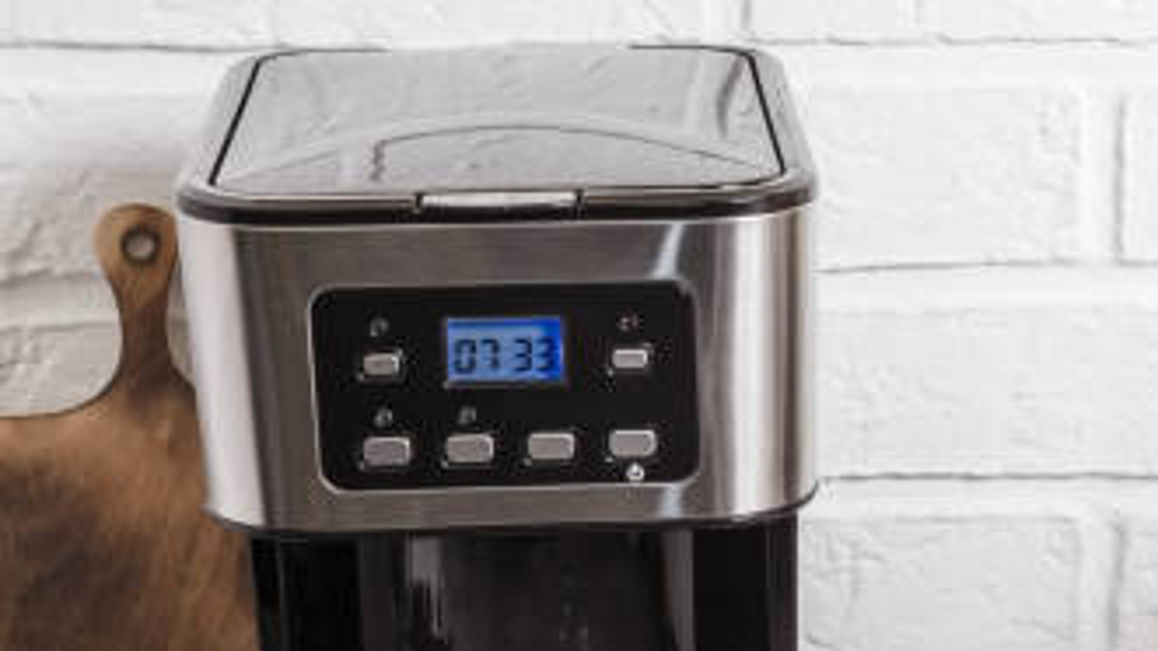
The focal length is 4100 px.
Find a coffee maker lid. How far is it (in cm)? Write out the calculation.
Pixel: (502, 138)
Endpoints: (215, 138), (795, 131)
Apparent size = sqrt((795 - 215)^2 + (138 - 131)^2) = 580 px
Real size: about 17.7 cm
Depth = focal length * real size / apparent size = 4100 * 17.7 / 580 = 125.1 cm
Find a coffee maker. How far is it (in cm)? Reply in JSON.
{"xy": [516, 624], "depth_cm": 135.8}
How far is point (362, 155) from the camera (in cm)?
123.0
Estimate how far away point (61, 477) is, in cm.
142.4
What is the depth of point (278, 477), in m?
1.22
